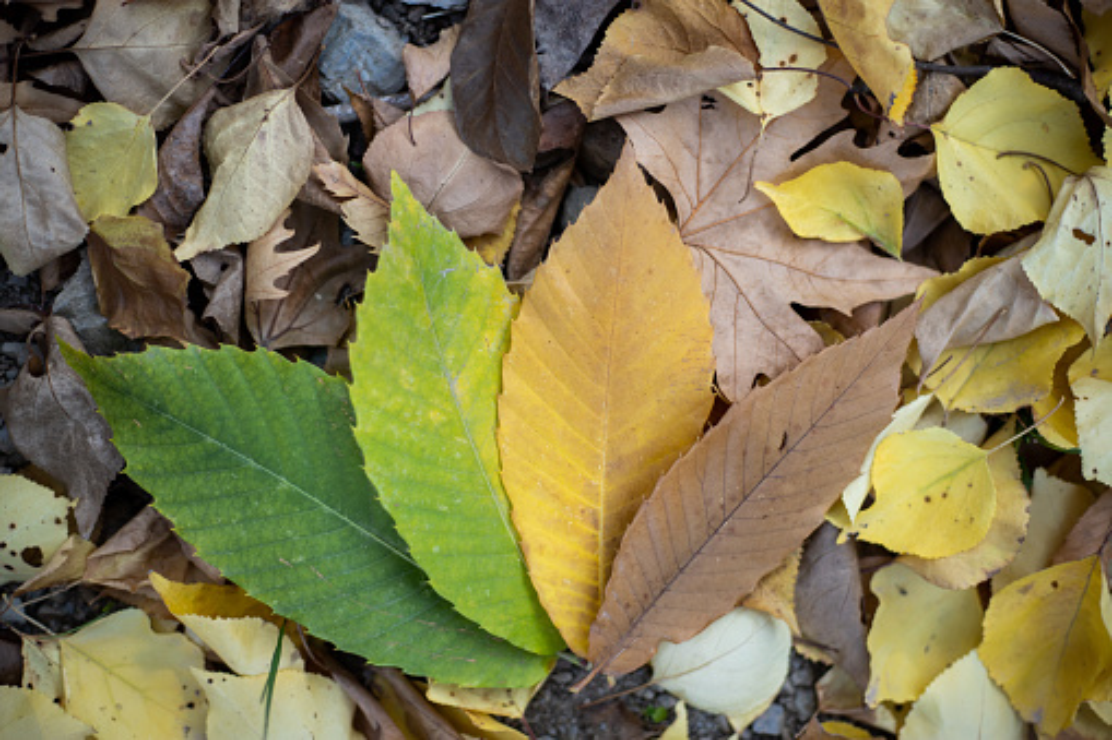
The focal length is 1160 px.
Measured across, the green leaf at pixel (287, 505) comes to 7cm.
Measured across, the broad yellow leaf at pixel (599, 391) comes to 6cm.
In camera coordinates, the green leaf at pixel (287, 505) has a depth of 36cm.
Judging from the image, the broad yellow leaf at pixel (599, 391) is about 15cm long.
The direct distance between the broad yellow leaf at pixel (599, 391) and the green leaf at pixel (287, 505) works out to 10cm.
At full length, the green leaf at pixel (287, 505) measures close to 18cm.
